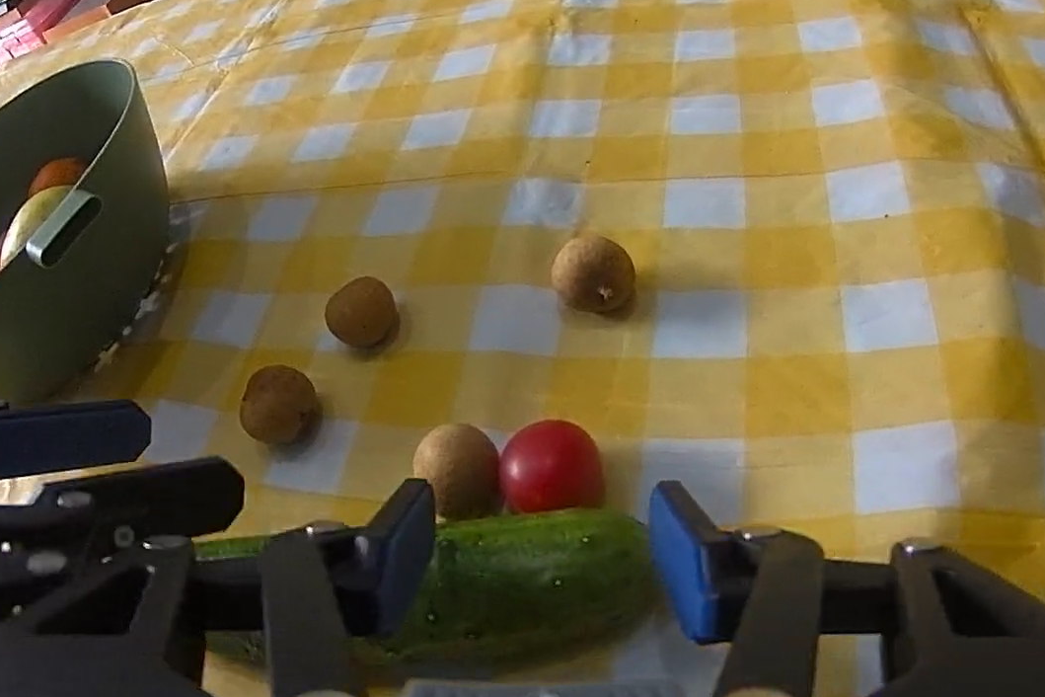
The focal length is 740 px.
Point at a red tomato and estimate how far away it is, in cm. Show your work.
Pixel: (552, 465)
Edges: (499, 469), (601, 461)
Span in the image = √((601 − 499)² + (469 − 461)²) = 102 px
True span ≈ 2.8 cm
Distance = focal length × true span / span in the image = 740 × 2.8 / 102 = 20.3 cm
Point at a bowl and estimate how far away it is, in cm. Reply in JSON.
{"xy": [69, 291], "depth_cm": 24.7}
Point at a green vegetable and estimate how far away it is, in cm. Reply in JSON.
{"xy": [513, 589], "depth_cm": 16.5}
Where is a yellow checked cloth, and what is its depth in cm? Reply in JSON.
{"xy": [979, 229], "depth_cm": 22.5}
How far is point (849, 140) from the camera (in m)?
0.272
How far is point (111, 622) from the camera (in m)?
0.068
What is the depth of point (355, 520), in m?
0.219
